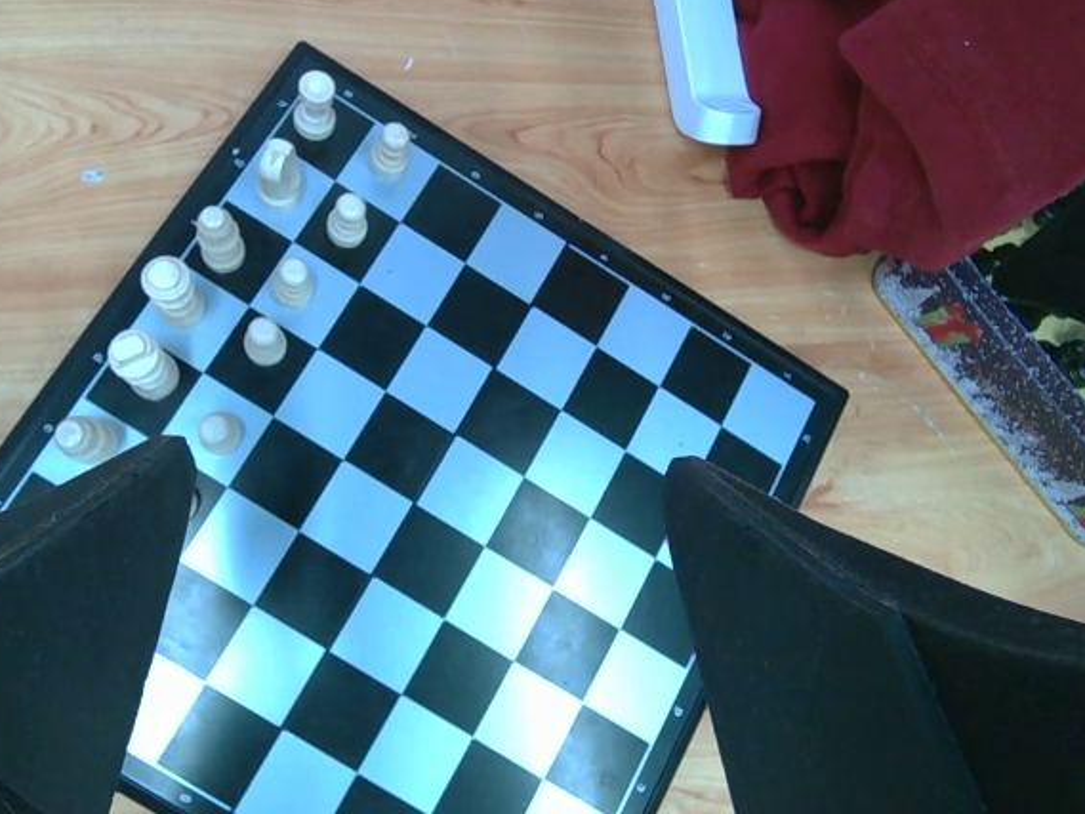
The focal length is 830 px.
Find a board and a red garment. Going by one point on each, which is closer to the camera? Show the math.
Board: at (428, 656), depth ≈ 31.0 cm
Red garment: at (977, 33), depth ≈ 26.6 cm
Comparison: 26.6 < 31.0
Answer: red garment
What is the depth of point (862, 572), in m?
0.089
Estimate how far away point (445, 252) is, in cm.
34.0
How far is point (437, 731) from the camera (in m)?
0.306
